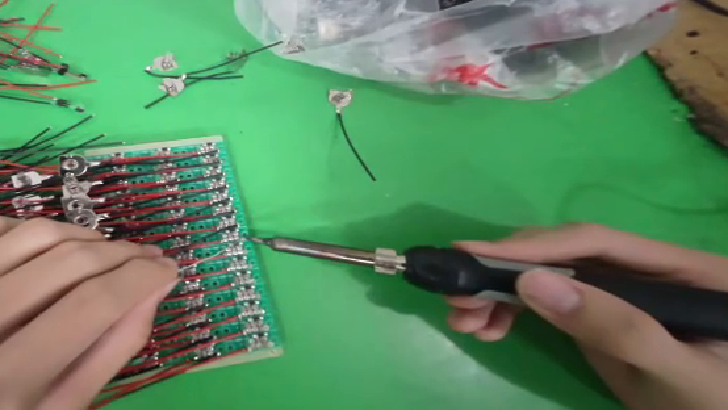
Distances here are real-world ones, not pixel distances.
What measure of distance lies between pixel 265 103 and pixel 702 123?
25.7cm

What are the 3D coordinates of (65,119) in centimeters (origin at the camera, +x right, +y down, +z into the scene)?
(-14.2, -5.1, 17.2)

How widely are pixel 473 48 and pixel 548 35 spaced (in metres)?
0.028

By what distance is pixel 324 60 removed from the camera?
213 millimetres

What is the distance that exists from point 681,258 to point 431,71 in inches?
5.09

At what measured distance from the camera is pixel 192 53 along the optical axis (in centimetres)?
20.8

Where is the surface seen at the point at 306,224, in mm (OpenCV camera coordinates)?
(-27, 14, 224)

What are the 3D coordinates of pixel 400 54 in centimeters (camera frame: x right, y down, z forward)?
(2.1, -9.9, 21.7)

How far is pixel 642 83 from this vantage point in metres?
0.329

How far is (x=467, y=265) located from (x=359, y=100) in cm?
12.4

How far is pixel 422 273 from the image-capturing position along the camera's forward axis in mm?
196

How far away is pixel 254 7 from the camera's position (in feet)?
0.643

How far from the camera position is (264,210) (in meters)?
0.216

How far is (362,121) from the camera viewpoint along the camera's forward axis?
0.247 metres

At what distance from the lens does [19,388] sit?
9.6cm

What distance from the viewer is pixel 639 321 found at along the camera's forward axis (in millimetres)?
184

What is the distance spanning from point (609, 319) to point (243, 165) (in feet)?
0.476
